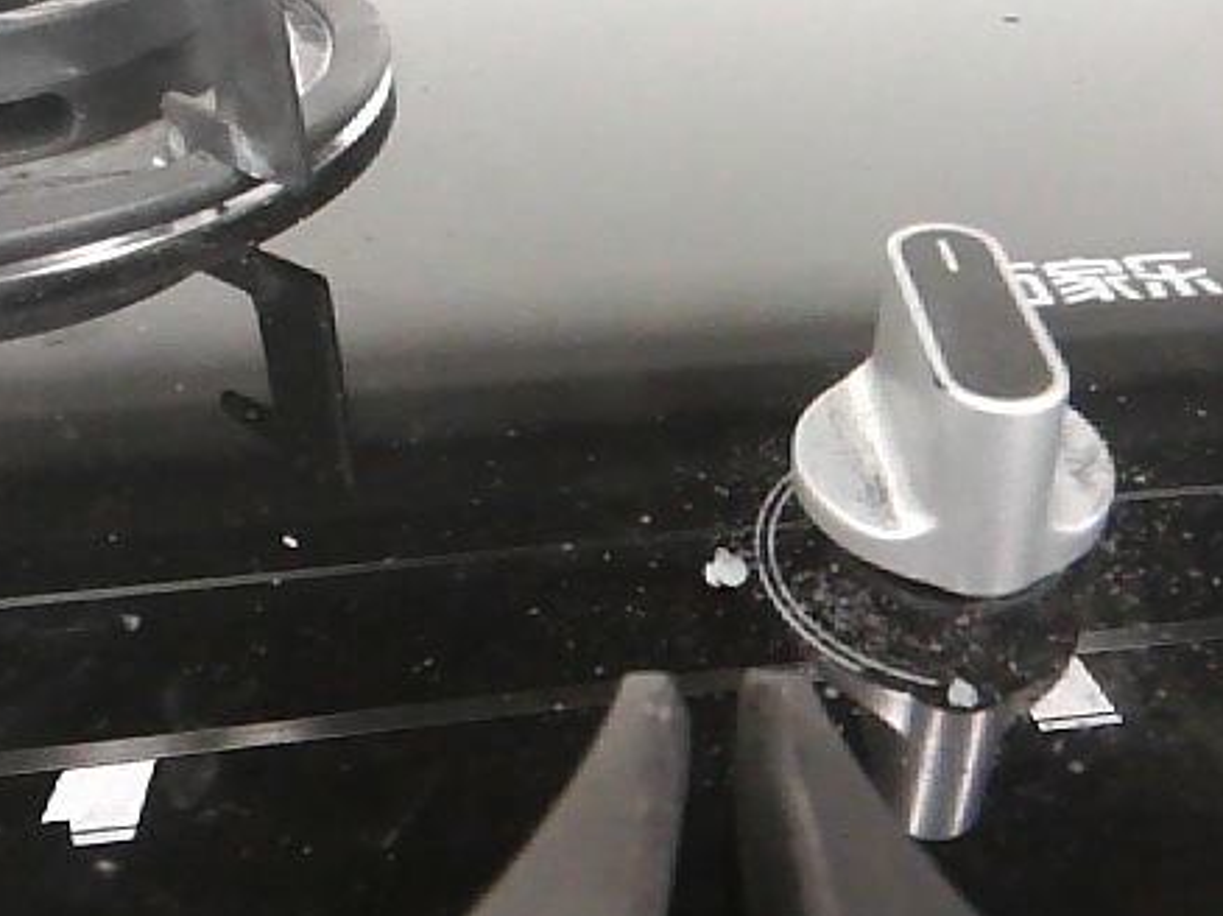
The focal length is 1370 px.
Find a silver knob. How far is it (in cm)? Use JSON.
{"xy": [947, 464], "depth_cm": 16.3}
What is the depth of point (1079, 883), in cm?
15.1
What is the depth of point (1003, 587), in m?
0.169
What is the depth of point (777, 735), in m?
0.093
